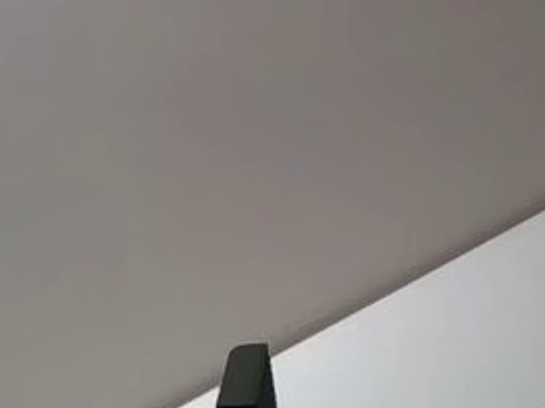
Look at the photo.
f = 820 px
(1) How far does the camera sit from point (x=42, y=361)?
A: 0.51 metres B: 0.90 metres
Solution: A
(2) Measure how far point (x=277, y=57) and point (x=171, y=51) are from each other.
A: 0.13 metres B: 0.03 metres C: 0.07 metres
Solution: C
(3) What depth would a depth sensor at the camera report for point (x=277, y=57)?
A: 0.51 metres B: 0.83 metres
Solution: A
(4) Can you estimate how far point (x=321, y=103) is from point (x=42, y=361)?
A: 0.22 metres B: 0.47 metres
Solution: A
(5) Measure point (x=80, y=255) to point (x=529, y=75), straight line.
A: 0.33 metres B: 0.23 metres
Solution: A
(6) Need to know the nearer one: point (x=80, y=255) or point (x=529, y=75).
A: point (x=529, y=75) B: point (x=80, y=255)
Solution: B
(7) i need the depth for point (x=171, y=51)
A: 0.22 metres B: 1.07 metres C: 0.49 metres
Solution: C
